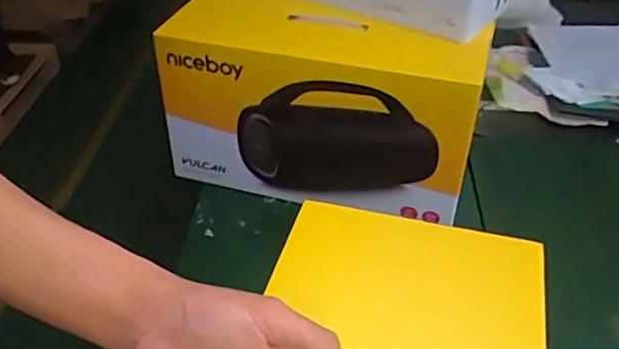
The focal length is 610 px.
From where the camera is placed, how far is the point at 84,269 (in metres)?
0.359

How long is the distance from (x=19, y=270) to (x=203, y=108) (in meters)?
0.513

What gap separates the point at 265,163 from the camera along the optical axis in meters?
0.863

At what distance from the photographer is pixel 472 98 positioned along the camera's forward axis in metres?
0.705

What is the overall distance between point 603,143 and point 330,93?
58.5 centimetres

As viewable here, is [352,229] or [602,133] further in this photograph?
[602,133]

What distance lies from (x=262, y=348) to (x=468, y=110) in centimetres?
46.3

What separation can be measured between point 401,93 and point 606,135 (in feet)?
1.741

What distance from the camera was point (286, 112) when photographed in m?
0.794

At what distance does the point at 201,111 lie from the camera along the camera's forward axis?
33.20 inches

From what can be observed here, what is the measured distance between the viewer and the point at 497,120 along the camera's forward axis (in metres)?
1.146

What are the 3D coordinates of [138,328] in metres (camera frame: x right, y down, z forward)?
(-0.099, 0.089, 0.350)

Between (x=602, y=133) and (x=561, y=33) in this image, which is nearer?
(x=602, y=133)

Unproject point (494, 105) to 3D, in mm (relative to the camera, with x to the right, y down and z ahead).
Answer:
(340, -127, 1134)

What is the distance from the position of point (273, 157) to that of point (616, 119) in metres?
0.631

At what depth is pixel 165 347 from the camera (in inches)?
13.69

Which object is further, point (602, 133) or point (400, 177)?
point (602, 133)

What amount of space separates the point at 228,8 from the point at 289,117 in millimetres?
218

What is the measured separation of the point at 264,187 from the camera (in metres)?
0.893

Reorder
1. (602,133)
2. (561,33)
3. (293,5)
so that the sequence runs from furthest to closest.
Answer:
1. (561,33)
2. (602,133)
3. (293,5)

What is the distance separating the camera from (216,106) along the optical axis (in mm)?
831

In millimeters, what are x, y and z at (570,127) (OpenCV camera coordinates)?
(454, -81, 1079)

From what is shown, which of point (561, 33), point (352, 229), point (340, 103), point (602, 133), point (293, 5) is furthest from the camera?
point (561, 33)
